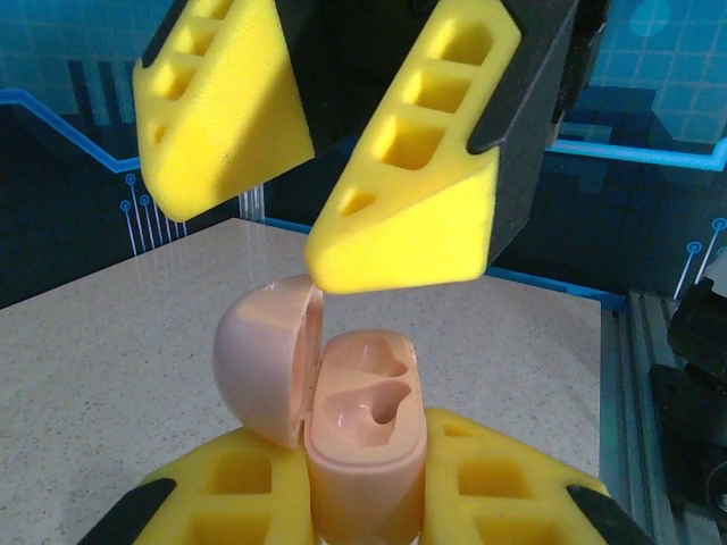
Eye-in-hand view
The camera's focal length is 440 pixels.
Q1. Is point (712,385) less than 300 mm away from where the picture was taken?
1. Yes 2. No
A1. 2. No

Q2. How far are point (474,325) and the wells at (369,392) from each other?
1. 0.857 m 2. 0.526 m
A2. 2. 0.526 m

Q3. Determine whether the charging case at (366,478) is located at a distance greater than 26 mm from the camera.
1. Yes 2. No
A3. 1. Yes

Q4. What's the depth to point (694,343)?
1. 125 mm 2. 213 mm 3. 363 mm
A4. 3. 363 mm

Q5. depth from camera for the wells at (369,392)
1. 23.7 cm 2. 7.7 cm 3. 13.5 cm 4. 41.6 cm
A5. 2. 7.7 cm

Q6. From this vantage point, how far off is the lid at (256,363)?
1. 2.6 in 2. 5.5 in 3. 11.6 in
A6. 1. 2.6 in

